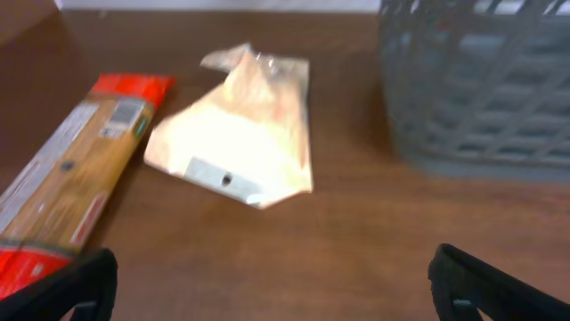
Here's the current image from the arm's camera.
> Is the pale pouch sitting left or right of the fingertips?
left
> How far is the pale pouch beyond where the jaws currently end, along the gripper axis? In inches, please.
6.3
